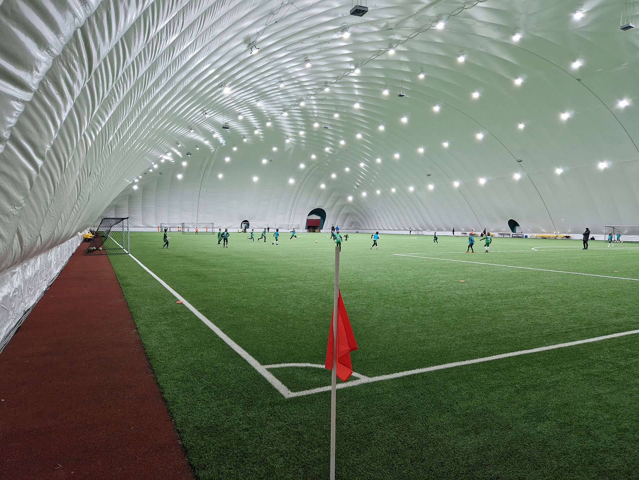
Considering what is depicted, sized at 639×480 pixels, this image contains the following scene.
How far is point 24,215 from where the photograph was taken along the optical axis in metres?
4.71

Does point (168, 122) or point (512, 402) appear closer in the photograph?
point (512, 402)

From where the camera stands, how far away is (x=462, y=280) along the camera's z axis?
13.5 meters

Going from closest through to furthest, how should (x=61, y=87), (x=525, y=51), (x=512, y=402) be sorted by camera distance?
(x=61, y=87), (x=512, y=402), (x=525, y=51)

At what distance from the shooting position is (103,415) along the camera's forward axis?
159 inches

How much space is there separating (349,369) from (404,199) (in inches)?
2540

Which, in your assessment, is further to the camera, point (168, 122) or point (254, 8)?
point (168, 122)

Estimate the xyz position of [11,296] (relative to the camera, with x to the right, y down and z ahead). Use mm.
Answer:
(-5661, 1036, 6930)

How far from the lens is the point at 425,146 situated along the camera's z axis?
1870 inches

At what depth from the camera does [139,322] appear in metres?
7.83

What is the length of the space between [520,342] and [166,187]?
231 ft

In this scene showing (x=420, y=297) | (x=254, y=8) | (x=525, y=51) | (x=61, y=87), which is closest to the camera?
(x=61, y=87)

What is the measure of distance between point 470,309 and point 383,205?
220 ft

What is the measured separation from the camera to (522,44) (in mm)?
27141

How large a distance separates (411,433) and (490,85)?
118 ft

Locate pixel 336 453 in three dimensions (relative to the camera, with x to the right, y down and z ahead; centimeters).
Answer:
(15, 188, 332)

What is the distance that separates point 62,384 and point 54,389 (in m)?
0.16

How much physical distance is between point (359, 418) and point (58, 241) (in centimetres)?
1268

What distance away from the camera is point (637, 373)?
16.6 feet

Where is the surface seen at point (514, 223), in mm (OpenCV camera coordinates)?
(32387, -2687, 62844)

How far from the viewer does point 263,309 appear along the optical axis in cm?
895

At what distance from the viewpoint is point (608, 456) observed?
325 cm
